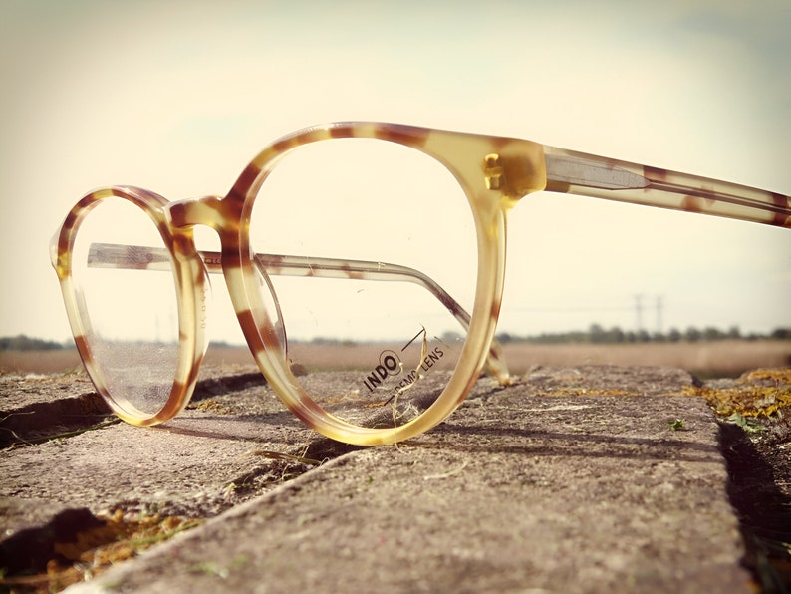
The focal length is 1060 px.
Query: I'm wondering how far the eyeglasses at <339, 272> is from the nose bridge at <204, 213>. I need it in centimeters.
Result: Roughly 2.4 centimeters in a straight line.
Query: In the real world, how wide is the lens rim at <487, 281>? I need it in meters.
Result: Looks like 0.047 meters.
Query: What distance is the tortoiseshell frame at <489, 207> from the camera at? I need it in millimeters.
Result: That's 150 millimeters.
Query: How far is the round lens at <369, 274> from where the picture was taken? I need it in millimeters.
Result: It's roughly 169 millimeters from the lens.
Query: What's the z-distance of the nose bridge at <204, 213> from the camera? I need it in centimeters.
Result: I'd say 17.3 centimeters.
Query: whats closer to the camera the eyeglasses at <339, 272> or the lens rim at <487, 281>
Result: That's the lens rim.
